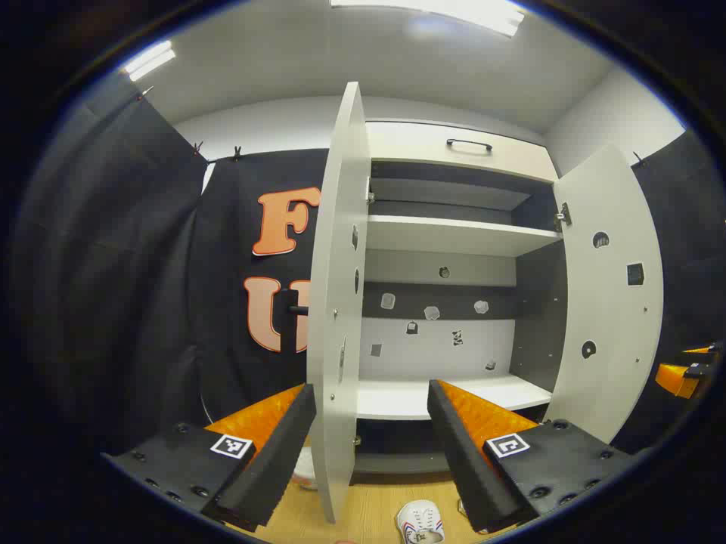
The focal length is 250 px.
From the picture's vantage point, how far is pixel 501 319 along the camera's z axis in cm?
69.2

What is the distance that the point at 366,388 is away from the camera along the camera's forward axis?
0.55 metres

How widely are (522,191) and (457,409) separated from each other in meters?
0.74

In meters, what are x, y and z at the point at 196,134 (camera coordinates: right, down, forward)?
(-1.093, -1.014, 1.032)

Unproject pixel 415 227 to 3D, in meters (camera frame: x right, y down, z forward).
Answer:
(0.119, -0.114, 0.532)

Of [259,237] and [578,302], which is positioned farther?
[259,237]

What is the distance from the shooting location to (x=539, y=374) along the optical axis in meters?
0.47

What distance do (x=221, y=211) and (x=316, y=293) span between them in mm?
999

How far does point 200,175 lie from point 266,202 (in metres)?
0.48

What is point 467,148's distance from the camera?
0.51 m

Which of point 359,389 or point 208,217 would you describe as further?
point 208,217

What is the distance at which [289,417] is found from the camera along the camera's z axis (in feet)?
0.34

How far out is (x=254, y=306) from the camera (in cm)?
87.9

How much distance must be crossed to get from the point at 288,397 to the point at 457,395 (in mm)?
103

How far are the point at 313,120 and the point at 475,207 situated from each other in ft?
3.13

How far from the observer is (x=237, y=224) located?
918mm

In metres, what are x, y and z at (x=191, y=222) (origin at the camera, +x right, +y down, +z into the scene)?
(-0.794, -0.260, 0.894)

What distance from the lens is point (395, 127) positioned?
1.748 ft

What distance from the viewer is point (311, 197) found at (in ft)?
3.02

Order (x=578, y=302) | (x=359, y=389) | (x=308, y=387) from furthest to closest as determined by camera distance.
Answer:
1. (x=359, y=389)
2. (x=578, y=302)
3. (x=308, y=387)

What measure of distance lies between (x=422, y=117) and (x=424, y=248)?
33.82 inches

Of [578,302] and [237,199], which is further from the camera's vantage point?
[237,199]

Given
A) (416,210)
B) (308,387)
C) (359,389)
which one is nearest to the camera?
(308,387)
